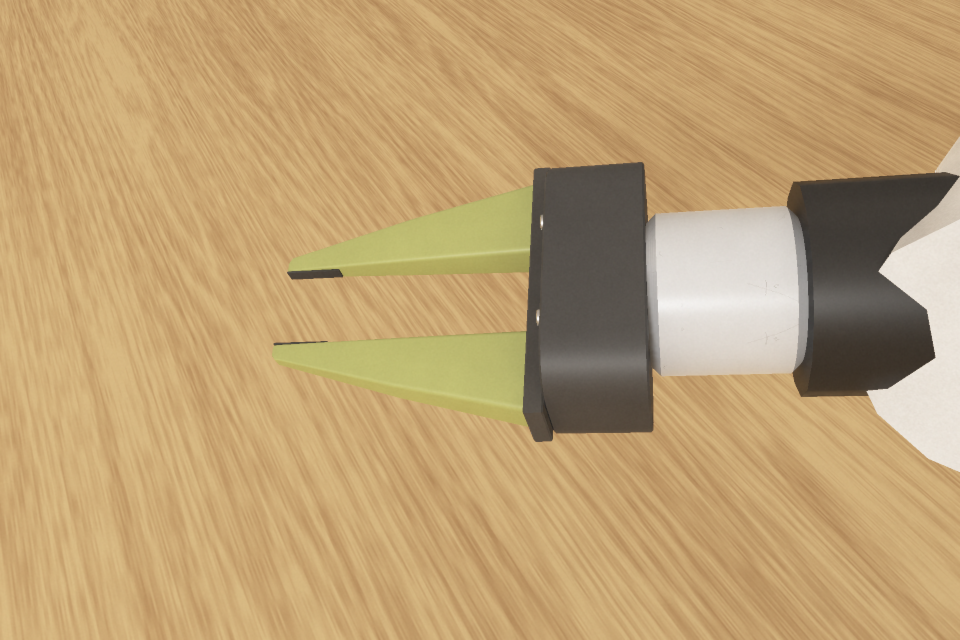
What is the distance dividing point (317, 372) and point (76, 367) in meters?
0.278

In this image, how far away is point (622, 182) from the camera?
0.281m

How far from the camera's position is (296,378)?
0.514 metres

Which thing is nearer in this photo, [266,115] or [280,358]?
[280,358]

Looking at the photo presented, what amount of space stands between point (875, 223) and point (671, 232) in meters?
0.055

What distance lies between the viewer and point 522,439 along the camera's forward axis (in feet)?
1.577

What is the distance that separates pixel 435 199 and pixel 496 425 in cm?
23.4

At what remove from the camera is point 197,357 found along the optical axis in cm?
52.5

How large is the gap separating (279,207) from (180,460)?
0.244 m

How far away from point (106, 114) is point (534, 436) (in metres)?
0.616

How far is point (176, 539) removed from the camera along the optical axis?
42.5cm

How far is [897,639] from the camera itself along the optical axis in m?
0.393

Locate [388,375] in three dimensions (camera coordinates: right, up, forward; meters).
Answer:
(-0.029, -0.017, 0.288)

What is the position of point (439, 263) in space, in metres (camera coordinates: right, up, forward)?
(-0.014, 0.019, 0.308)

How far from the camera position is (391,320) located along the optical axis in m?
0.556

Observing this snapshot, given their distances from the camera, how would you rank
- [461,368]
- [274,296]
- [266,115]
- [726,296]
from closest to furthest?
[726,296]
[461,368]
[274,296]
[266,115]

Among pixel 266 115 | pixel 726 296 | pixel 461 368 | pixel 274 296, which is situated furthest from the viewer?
pixel 266 115

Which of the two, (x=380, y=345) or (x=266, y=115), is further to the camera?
(x=266, y=115)

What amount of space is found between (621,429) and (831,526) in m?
0.214

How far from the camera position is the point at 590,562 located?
421mm

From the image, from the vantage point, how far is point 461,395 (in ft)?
0.915

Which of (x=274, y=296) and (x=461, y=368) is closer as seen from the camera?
(x=461, y=368)

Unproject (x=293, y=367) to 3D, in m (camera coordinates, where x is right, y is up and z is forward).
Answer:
(-0.062, -0.016, 0.304)
